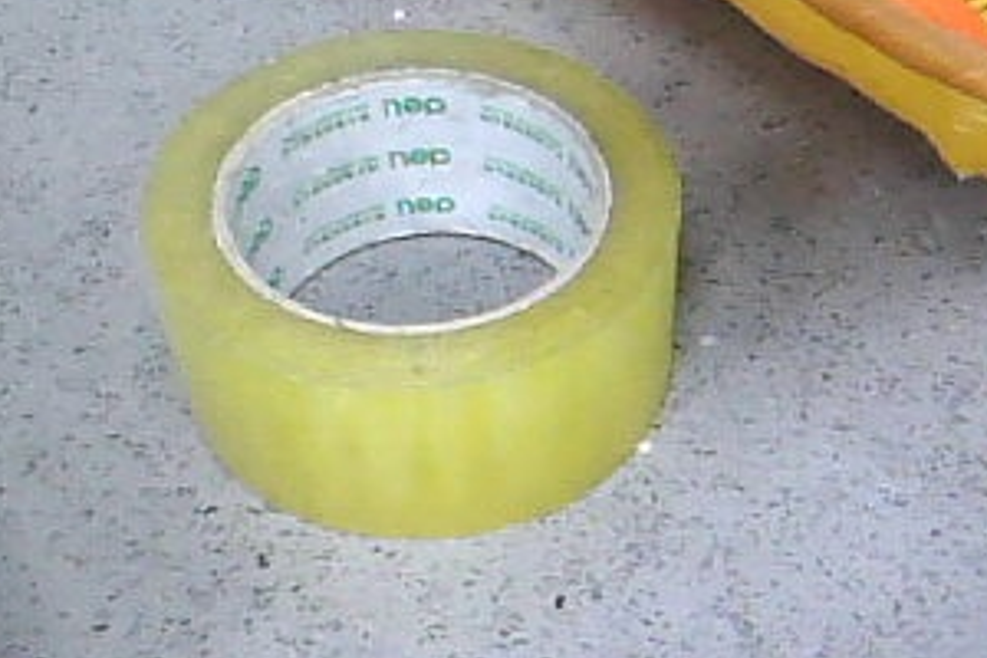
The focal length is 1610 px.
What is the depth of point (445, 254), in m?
0.397
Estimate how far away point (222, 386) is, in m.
0.321
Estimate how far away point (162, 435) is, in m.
0.355
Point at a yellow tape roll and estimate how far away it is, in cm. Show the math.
Position in the image: (478, 422)
Opposite edges: (159, 284), (672, 284)
Size in pixels = 672 − 159 = 513 px
Actual size ≈ 10.1 cm
Distance = focal length × actual size / size in pixels = 1610 × 10.1 / 513 = 31.7 cm
